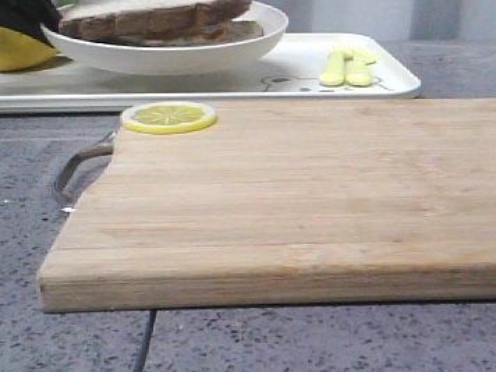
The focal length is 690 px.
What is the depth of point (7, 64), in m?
0.597
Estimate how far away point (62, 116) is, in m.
0.490
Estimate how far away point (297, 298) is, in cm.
25.7
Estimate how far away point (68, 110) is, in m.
0.489
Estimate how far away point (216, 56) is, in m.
0.490
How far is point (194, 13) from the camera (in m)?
0.503
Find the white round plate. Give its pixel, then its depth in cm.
(165, 60), 47.7 cm
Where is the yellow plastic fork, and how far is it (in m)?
(332, 75), 0.561 m
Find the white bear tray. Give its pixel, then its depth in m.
(319, 75), 0.563 m
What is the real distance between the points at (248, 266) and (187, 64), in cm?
27.0
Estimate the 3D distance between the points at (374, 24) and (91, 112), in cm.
43.4
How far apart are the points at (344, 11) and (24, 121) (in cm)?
46.4
